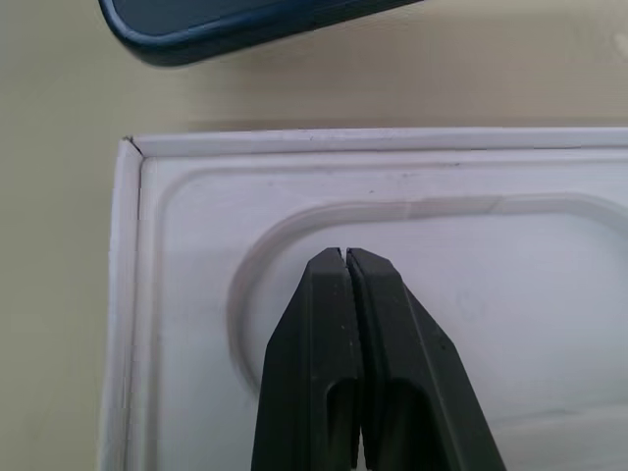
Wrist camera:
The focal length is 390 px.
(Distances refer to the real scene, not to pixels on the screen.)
Next, the distance between the point at x=279, y=129 and the point at x=521, y=292.
Answer: 0.090 m
At which pixel can you see the box, and how far away, in m?
Answer: x=178, y=196, 0.104 m
